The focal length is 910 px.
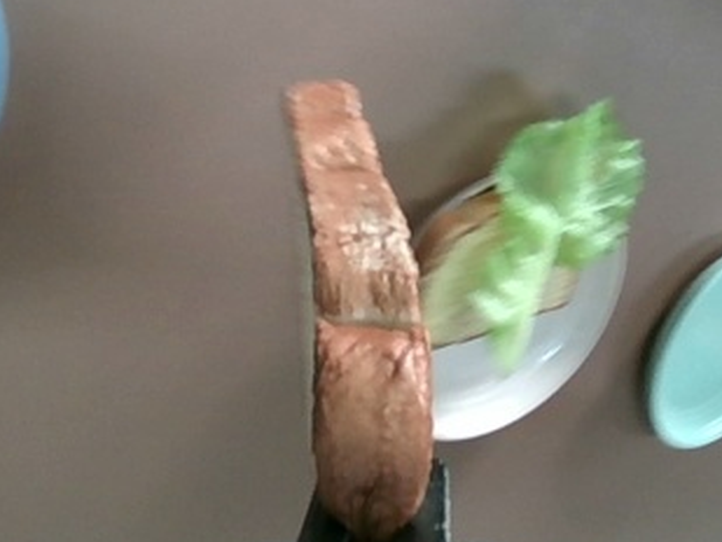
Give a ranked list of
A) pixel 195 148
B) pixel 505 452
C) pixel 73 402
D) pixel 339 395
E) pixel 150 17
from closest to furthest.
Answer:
pixel 339 395 → pixel 150 17 → pixel 195 148 → pixel 73 402 → pixel 505 452

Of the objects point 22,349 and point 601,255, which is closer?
point 22,349

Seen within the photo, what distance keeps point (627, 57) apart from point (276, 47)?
0.254 meters

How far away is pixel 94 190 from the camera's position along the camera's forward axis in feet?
1.444

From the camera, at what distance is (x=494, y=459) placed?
27.41 inches

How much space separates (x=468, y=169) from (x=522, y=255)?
7.1cm

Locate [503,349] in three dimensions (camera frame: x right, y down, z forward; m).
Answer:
(0.083, 0.045, 0.528)

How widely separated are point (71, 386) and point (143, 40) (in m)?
0.183

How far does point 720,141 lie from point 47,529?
1.720 ft

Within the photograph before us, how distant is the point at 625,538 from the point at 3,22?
2.339 ft

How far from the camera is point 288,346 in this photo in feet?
1.793

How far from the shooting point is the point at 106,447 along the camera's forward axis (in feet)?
1.684

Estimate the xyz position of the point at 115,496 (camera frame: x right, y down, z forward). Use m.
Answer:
(-0.135, 0.124, 0.531)

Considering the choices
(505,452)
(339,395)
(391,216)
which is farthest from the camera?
(505,452)

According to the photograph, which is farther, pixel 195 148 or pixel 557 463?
pixel 557 463

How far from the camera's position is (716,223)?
2.337 feet

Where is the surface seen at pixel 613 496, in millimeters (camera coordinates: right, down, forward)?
(225, 199, 813)

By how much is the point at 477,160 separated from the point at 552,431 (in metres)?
0.269

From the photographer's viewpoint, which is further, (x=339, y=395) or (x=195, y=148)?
(x=195, y=148)

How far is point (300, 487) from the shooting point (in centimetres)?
60.4

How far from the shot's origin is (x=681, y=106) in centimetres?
62.7

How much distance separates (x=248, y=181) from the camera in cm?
48.0

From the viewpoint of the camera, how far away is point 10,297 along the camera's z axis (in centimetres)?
44.4
